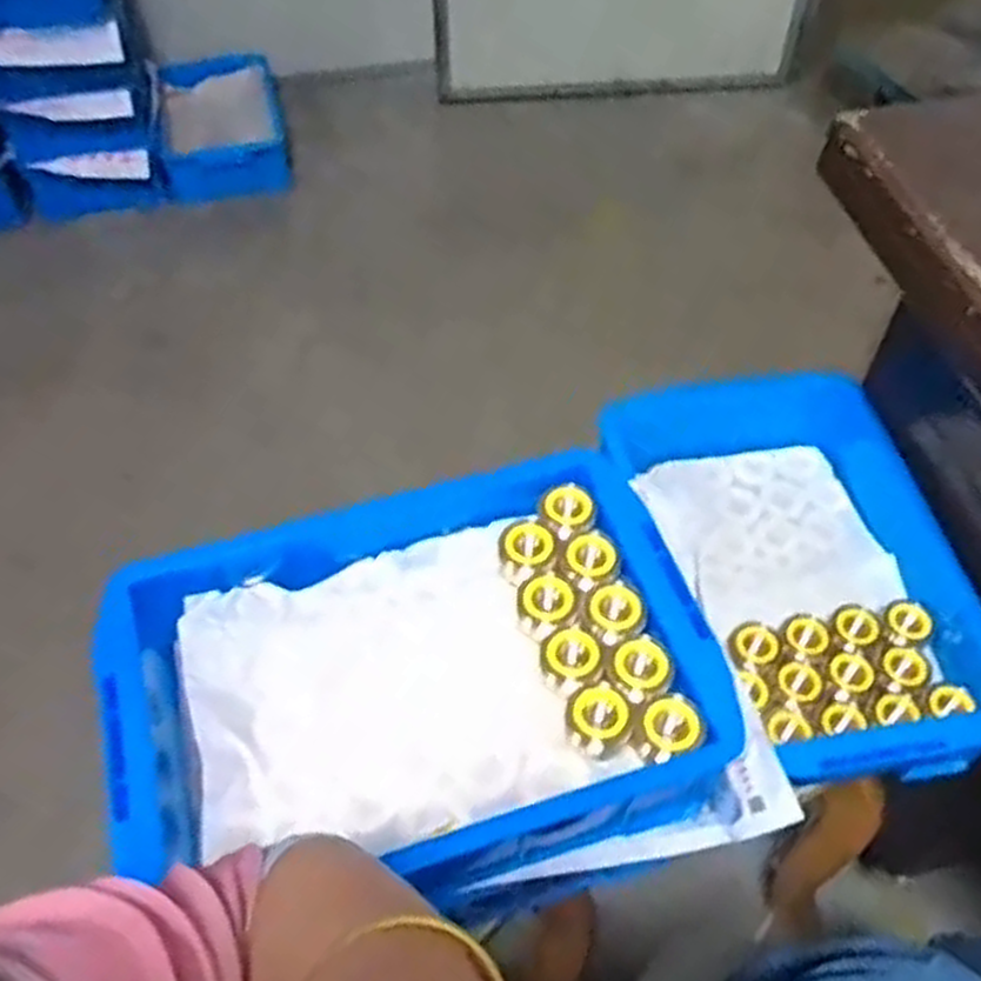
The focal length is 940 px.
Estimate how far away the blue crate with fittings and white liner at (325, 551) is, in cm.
60.7
